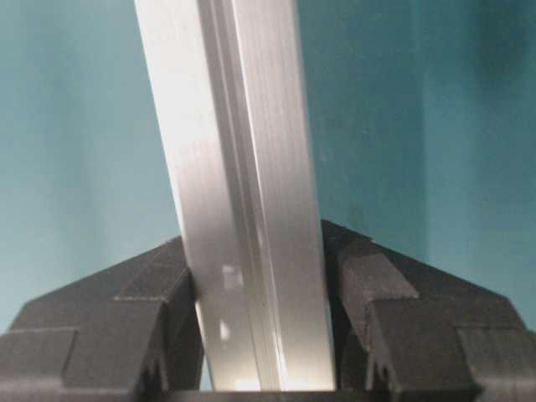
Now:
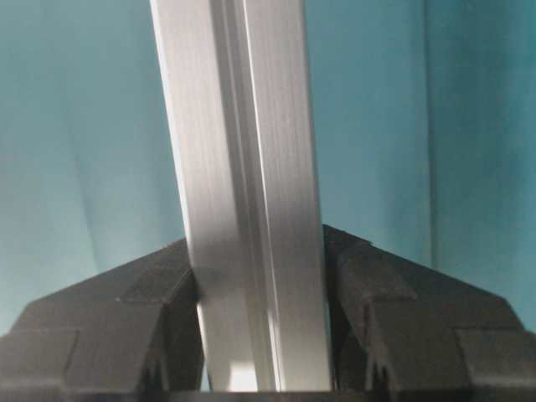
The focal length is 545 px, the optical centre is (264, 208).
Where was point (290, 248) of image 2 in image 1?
moved
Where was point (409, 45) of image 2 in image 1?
out of view
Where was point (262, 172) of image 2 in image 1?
moved
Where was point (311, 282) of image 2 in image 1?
moved
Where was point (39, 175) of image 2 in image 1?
out of view
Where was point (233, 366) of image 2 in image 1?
moved
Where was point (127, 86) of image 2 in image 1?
out of view
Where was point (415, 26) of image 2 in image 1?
out of view
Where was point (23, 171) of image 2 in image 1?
out of view
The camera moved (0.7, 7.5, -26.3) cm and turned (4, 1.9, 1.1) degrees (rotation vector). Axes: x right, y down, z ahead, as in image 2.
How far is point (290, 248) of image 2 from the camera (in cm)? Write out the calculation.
In image 1: it moved, so can't triangulate
Depth by eye ~ 11.4 cm
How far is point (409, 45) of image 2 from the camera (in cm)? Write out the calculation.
In image 1: out of view, so can't triangulate
Depth by eye ~ 47.5 cm
